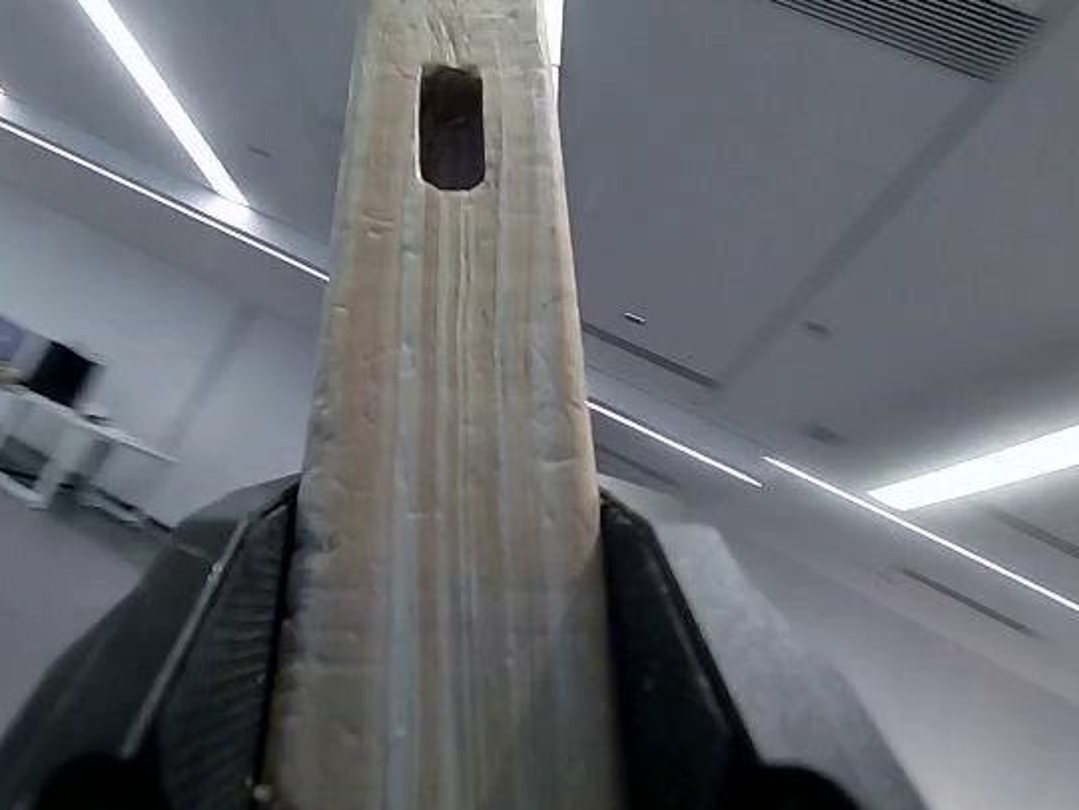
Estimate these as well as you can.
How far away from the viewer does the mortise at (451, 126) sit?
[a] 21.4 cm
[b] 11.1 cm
[b]
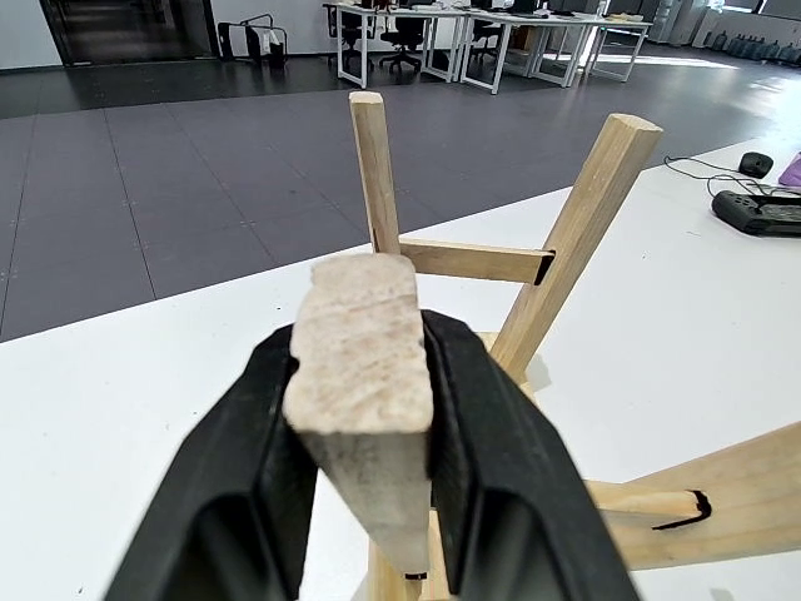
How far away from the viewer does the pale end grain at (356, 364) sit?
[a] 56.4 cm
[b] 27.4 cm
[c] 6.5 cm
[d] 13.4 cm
[c]
